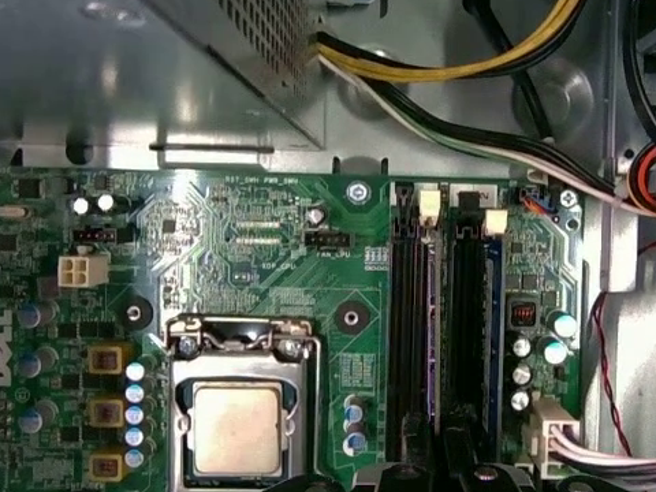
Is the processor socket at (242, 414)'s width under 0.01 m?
No.
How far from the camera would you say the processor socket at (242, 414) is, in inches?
Roughly 7.2 in.
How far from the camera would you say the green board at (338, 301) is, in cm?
Roughly 19.0 cm.
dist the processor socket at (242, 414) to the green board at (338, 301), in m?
Roughly 0.050 m.
